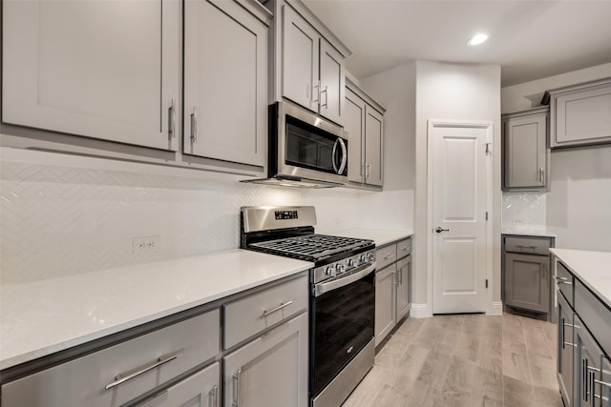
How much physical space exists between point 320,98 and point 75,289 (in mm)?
1693

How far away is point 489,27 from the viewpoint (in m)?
2.44

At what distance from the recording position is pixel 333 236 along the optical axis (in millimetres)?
2270

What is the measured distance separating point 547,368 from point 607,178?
2350 millimetres

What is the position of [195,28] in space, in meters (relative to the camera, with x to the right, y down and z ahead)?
(-0.49, -0.78, 1.20)

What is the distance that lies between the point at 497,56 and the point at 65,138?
377 cm

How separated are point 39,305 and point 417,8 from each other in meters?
2.94

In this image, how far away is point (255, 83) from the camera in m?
1.50

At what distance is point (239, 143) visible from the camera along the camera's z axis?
1411 mm

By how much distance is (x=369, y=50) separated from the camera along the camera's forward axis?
9.35 feet

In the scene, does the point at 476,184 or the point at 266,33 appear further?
the point at 476,184

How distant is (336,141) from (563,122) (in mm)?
2811

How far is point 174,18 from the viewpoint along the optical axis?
1.12m

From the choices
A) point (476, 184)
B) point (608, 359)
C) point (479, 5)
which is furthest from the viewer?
point (476, 184)

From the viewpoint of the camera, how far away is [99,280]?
1.06m

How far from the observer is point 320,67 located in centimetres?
192

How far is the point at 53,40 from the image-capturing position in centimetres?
82

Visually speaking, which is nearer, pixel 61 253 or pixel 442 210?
pixel 61 253

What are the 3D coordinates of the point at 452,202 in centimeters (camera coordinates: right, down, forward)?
(166, -1, 304)

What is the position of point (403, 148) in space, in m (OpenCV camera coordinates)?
(1.15, -0.65, 3.16)

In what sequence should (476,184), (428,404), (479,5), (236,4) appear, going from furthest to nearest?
(476,184)
(479,5)
(428,404)
(236,4)

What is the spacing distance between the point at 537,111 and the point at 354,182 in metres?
2.45

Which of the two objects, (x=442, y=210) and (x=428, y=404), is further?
(x=442, y=210)
